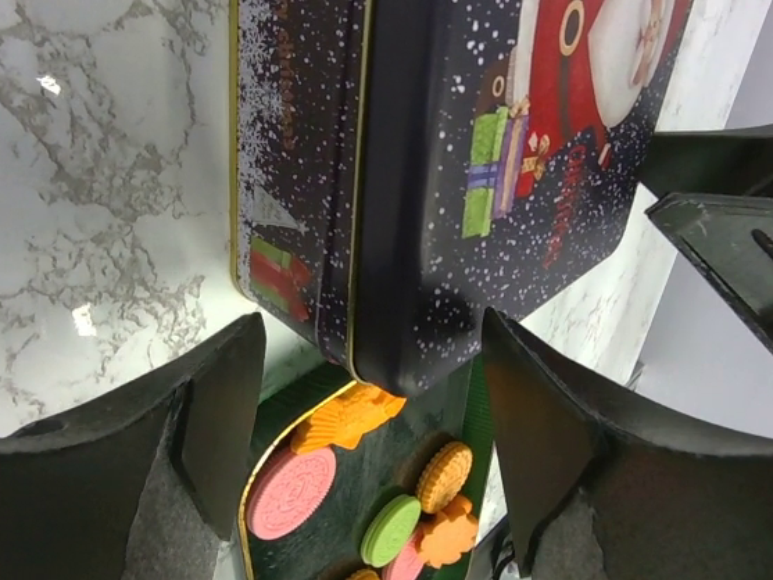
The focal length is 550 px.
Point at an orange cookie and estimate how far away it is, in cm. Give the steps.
Pixel: (443, 478)
Opposite edges: (421, 505), (468, 447)
Apparent span = sqrt((468 - 421)**2 + (505 - 447)**2) = 75 px
Actual span ~ 4.6 cm
Depth = focal length * actual span / apparent span = 550 * 4.6 / 75 = 33.7 cm
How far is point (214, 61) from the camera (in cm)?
14.2
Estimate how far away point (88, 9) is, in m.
0.12
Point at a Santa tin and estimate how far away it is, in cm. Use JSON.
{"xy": [453, 79], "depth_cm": 10.8}
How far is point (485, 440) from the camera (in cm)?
35.2
